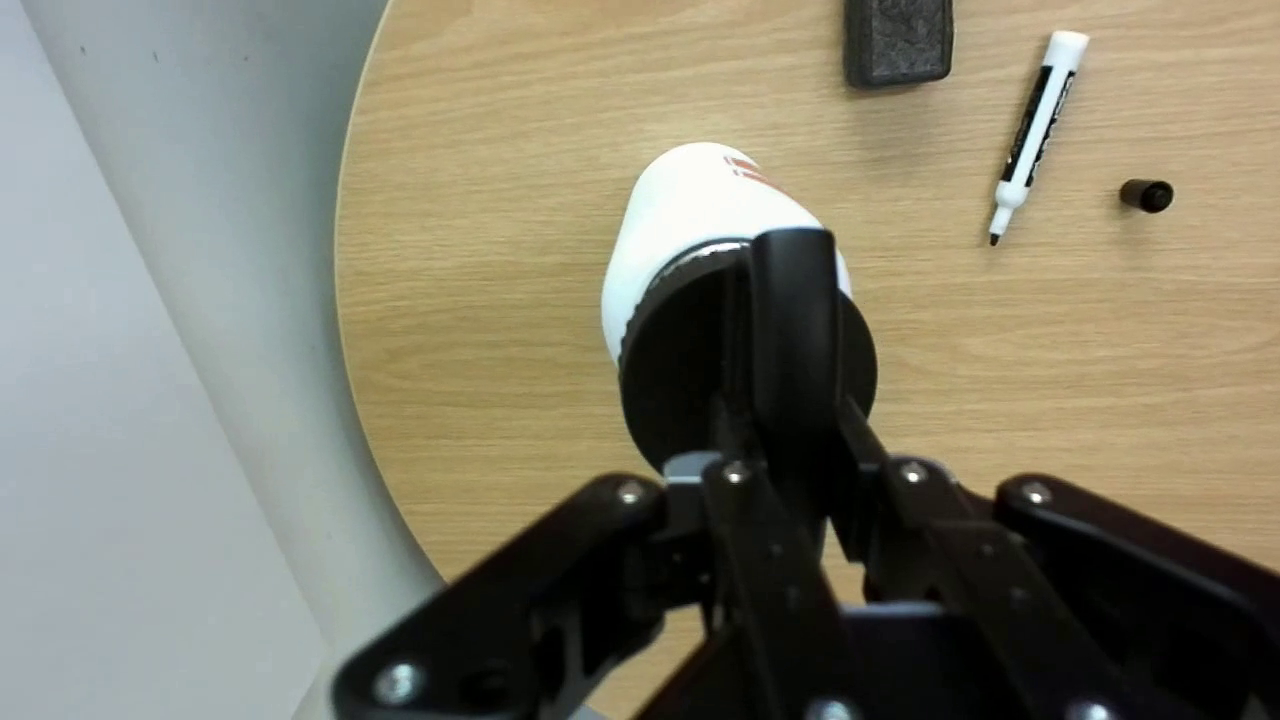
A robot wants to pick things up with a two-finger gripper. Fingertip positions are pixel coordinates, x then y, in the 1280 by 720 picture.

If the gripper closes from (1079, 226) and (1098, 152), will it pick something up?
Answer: No

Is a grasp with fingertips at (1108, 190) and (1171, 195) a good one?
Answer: Yes

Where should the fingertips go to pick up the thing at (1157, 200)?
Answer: [[1131, 218], [1146, 166]]

